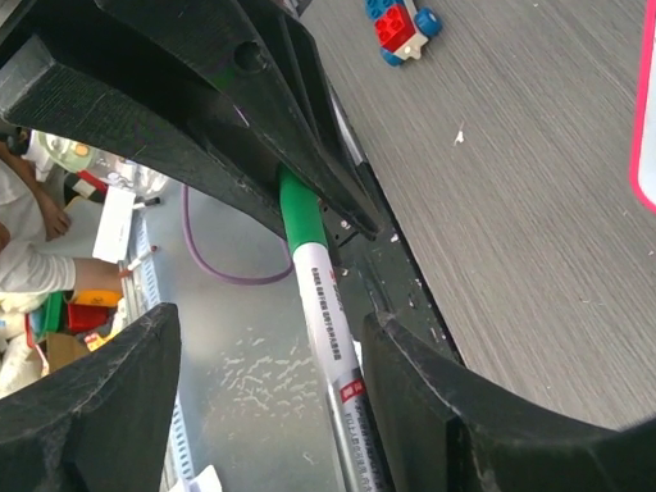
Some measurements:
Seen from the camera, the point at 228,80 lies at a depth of 0.143 meters.
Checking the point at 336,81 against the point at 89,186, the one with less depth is the point at 336,81.
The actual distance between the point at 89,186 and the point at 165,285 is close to 0.353 meters.
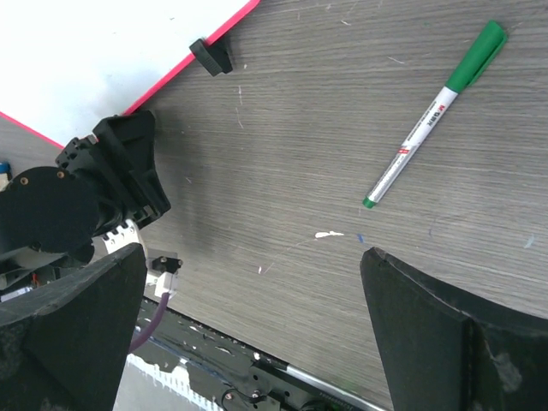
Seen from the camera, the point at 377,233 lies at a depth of 0.300 meters.
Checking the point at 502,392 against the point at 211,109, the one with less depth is the point at 502,392.
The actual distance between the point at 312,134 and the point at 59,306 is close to 0.253 meters.
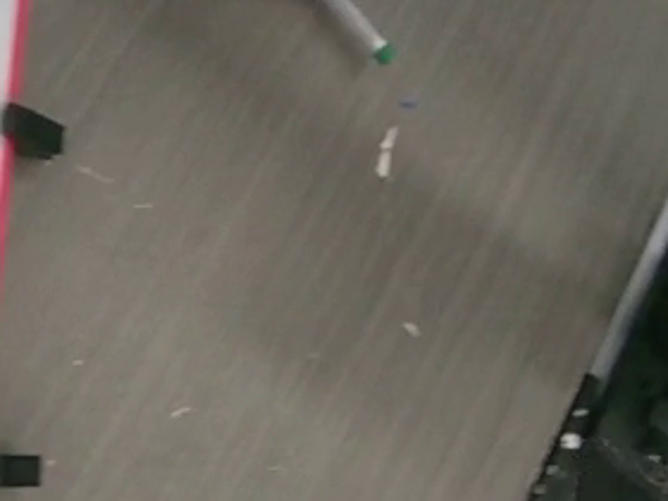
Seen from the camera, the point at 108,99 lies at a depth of 0.476 meters.
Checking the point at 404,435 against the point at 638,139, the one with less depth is the point at 404,435.
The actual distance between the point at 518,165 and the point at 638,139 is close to 0.082 meters.
